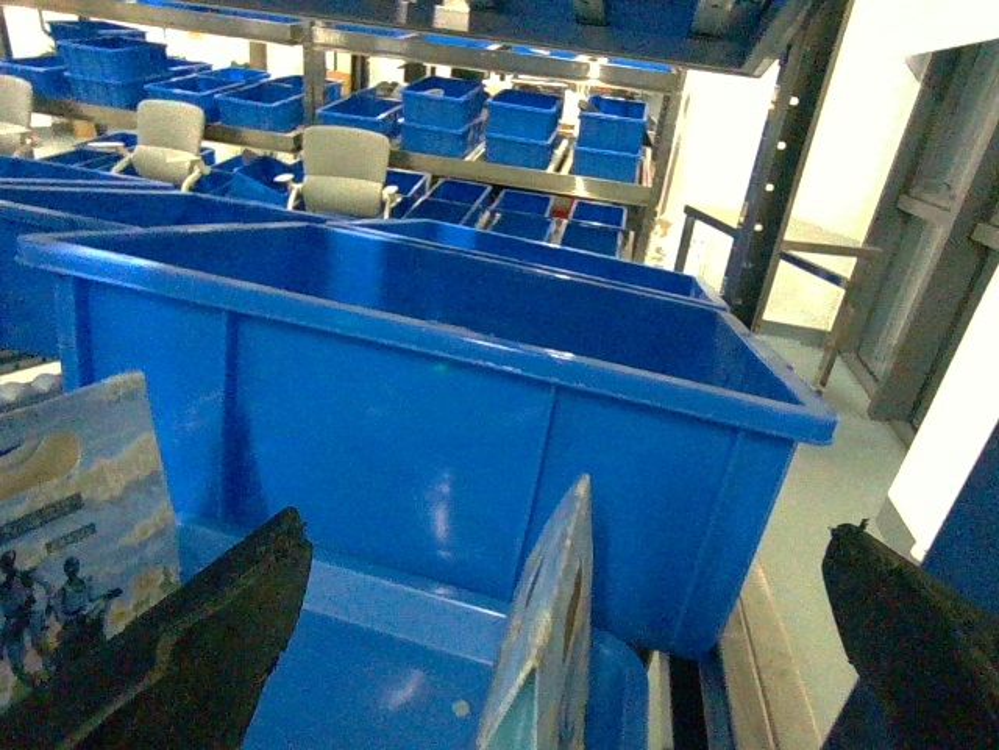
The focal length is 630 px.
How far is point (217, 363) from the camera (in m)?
0.362
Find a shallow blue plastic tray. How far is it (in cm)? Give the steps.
Position in the image: (439, 414)
Edges: (57, 302), (771, 504)
Apparent size = sqrt((771 - 57)**2 + (504 - 302)**2) = 742 px
True size ~ 42.9 cm
Distance = focal length * true size / apparent size = 630 * 42.9 / 742 = 36.4 cm
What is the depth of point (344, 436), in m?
0.364
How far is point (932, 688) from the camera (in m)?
0.078
